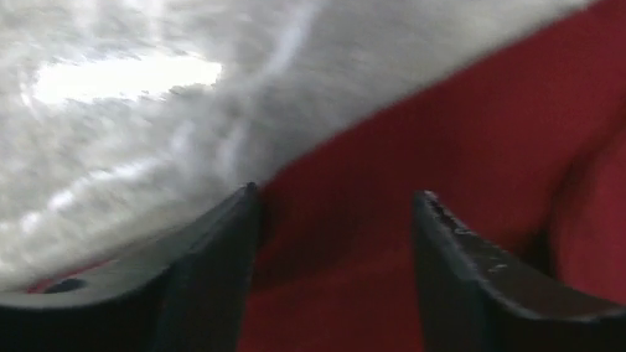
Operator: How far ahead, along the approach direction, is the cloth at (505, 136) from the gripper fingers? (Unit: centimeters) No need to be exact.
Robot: 3 centimeters.
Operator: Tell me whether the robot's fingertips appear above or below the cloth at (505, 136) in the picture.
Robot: Below.
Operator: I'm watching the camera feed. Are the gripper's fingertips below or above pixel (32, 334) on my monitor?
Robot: Above.
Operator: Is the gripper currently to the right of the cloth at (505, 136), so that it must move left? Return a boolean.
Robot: False
